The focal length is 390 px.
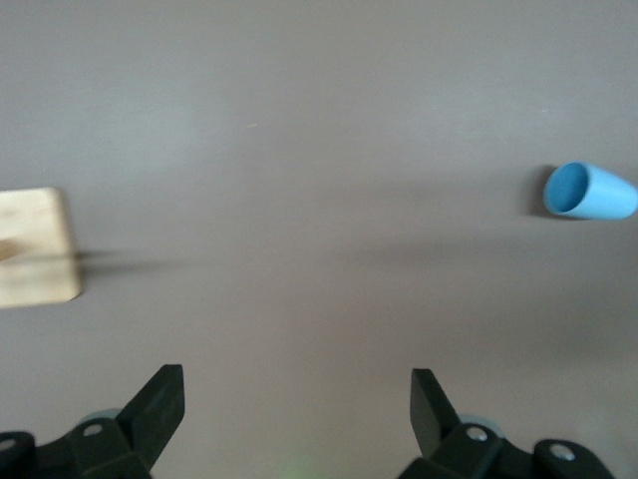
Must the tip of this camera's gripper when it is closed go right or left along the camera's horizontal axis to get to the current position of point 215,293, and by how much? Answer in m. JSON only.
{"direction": "left", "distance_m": 0.150}

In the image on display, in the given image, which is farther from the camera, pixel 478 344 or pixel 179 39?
pixel 478 344

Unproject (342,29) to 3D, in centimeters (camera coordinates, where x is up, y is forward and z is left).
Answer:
(29.0, 52.0, -2.8)

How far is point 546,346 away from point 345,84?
0.548 metres

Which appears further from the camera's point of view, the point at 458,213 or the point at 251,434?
the point at 251,434

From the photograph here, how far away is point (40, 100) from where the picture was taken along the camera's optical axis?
1.647 ft

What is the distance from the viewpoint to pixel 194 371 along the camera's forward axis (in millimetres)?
605

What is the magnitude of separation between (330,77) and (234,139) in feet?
0.517

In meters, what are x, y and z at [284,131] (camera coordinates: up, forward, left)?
(0.158, 0.541, 0.053)

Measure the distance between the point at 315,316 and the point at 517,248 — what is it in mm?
341

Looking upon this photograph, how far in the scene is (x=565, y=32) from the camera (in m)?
0.551

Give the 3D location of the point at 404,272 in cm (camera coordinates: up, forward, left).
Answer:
(-4.5, 60.5, -12.8)

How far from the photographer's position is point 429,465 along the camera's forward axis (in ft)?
0.280

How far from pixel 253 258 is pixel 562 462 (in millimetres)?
511

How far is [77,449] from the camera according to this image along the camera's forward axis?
9.7 centimetres

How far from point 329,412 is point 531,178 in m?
0.497

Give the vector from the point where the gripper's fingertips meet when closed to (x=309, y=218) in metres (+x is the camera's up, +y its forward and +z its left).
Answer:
(0.100, 0.407, 0.008)

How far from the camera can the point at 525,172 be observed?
0.589m

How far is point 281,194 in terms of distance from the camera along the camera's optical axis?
0.560 metres

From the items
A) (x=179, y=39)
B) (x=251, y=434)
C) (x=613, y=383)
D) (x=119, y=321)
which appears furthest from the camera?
(x=613, y=383)

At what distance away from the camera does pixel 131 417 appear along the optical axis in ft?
0.379

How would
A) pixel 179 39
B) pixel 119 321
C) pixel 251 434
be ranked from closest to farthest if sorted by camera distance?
pixel 179 39 → pixel 119 321 → pixel 251 434

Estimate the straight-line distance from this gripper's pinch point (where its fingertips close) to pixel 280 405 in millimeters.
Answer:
514

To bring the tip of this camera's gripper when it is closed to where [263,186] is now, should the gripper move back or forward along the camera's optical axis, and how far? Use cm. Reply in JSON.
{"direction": "forward", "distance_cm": 39.0}

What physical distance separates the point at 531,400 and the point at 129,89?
812 mm

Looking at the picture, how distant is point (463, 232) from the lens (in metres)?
0.600

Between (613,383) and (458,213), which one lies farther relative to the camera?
(613,383)
